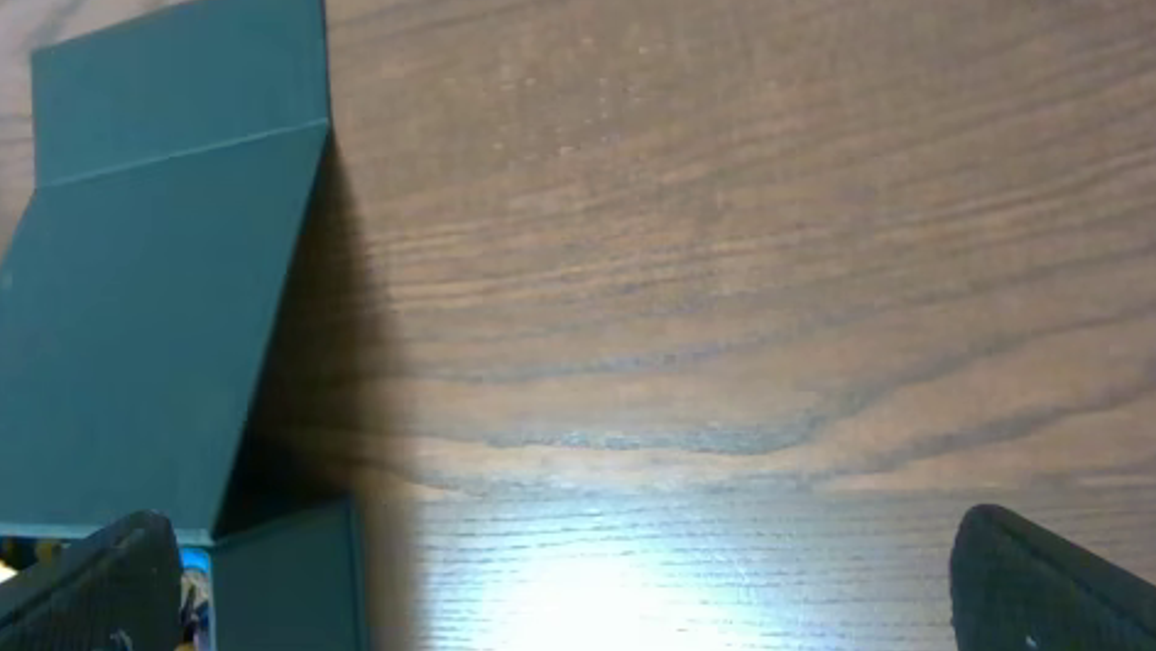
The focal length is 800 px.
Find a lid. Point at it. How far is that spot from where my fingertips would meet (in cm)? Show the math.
Where the fingertips would meet: pixel (551, 571), depth ≈ 9.5 cm
Lid: pixel (84, 427), depth ≈ 32.6 cm
Forward = object depth − fingertip depth = 32.6 − 9.5 = 23.1 cm
Right of the fingertips ≈ -19.3 cm
Down from the fingertips ≈ 2.6 cm
Straight-line distance = √(forward² + right² + down²) = √(23.1² + (-19.3)² + 2.6²) = 30.2 cm
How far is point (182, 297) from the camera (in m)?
0.339
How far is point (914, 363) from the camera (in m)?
0.263
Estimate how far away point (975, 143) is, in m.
0.257
